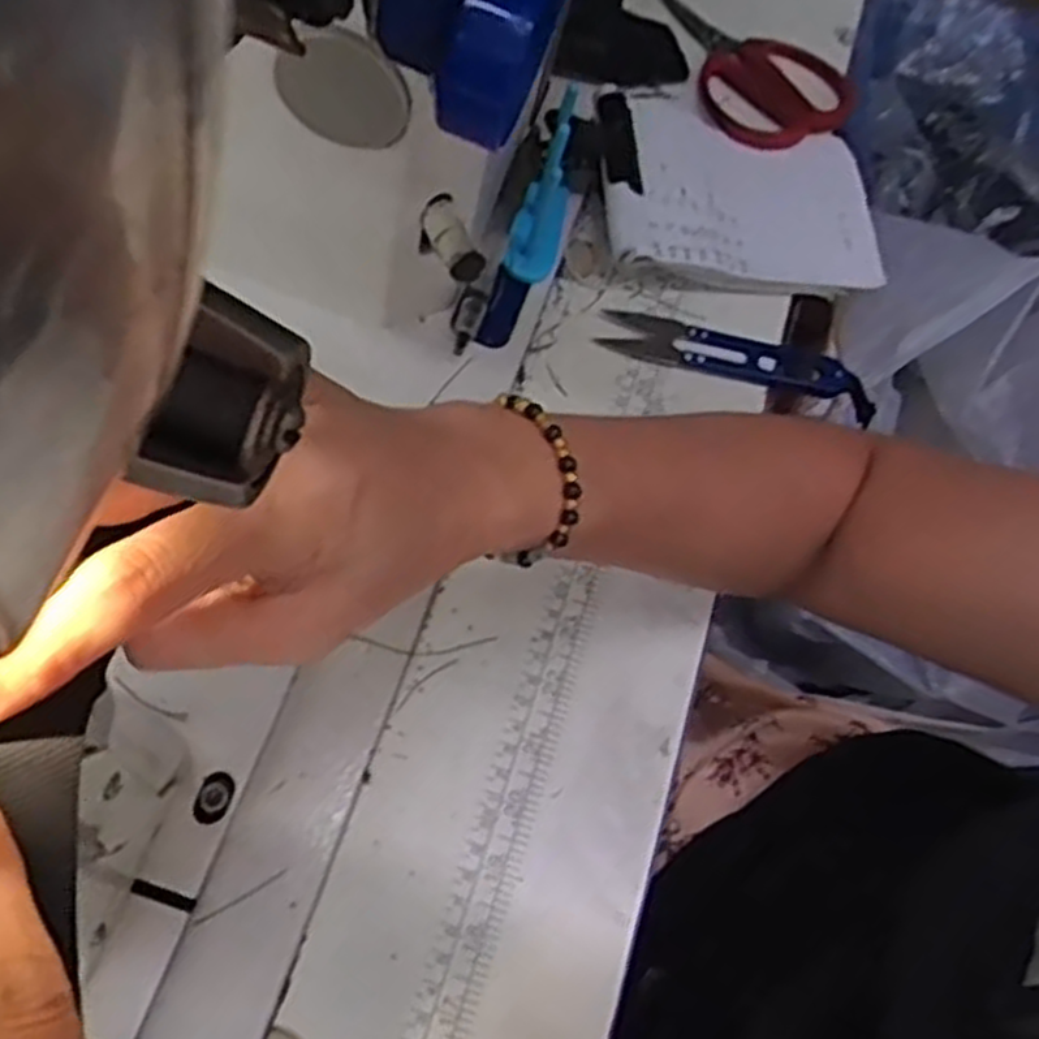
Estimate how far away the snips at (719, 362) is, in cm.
47.6
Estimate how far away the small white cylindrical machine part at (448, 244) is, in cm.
39.3
